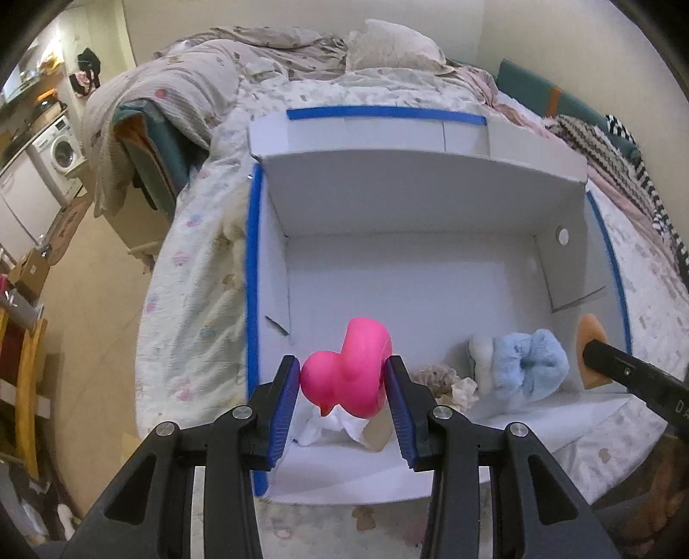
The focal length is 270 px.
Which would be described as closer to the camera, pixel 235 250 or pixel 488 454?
pixel 488 454

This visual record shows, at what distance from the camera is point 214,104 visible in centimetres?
44.0

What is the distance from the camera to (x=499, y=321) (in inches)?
10.27

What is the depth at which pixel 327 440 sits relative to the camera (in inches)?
8.58

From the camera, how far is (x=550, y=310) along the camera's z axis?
264mm

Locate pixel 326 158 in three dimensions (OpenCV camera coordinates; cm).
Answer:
(-1.1, -9.9, 17.8)

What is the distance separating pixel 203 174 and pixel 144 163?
123 millimetres

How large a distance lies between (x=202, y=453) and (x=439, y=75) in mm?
1218

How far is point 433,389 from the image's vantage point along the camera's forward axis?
0.23m

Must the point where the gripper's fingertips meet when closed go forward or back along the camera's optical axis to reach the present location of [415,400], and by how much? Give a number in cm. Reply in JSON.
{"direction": "back", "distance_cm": 4.5}

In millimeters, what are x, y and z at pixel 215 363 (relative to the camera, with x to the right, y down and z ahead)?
(-136, 77, 257)

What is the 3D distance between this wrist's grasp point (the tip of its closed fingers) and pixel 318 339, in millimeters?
128

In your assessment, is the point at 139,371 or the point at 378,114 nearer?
the point at 139,371

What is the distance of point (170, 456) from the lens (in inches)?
2.08

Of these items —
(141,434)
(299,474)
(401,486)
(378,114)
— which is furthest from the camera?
(378,114)

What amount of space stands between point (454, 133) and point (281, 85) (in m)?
0.72

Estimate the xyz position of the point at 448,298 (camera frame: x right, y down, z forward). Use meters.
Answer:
(0.114, 0.006, 0.269)

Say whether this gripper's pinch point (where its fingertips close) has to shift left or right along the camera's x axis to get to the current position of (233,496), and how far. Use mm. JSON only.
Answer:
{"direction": "left", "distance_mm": 25}

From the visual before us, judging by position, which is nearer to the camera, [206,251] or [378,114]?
[206,251]

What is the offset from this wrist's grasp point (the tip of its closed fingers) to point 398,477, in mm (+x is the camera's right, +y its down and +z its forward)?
(37, 85, 8)

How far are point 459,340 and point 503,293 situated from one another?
85 millimetres

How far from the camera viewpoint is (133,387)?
0.69 meters

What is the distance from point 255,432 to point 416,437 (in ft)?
0.16

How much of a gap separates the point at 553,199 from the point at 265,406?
0.33 meters

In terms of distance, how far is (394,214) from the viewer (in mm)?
255

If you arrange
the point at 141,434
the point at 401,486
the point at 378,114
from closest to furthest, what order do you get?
the point at 401,486 → the point at 141,434 → the point at 378,114

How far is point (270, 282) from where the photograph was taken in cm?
19.1
